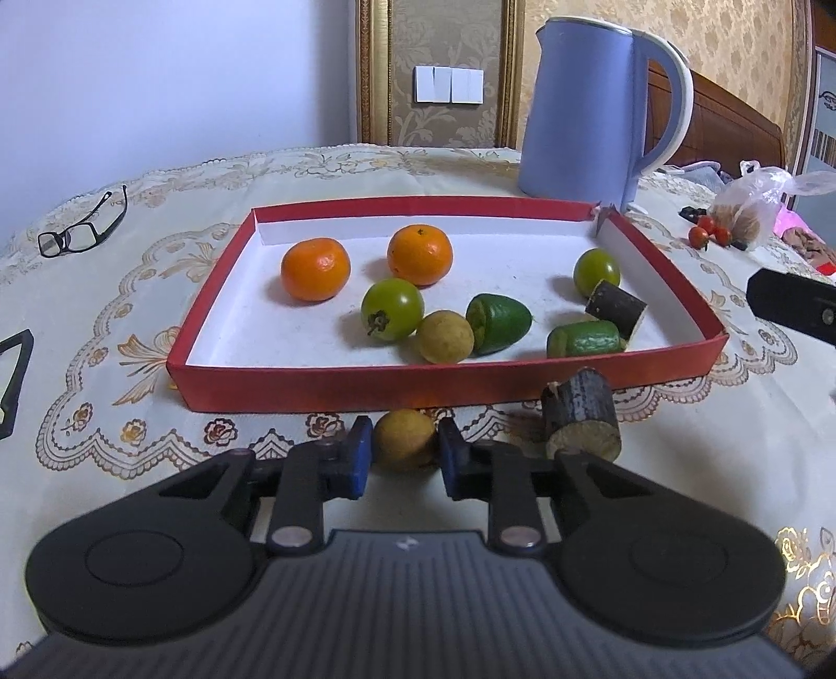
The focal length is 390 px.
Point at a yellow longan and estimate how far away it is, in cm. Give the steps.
Location: (445, 337)
Edges: (414, 337), (474, 337)
Apparent span = 474 - 414 = 60 px
Real span: about 3.0 cm
Distance from the camera = focal length * real span / apparent span = 390 * 3.0 / 60 = 19.5 cm
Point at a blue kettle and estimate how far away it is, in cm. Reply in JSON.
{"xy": [591, 104], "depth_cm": 32.4}
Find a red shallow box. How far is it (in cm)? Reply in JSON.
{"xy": [324, 383], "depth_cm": 16.0}
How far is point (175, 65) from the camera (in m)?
0.61
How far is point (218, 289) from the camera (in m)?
0.22
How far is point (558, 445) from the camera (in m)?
0.14
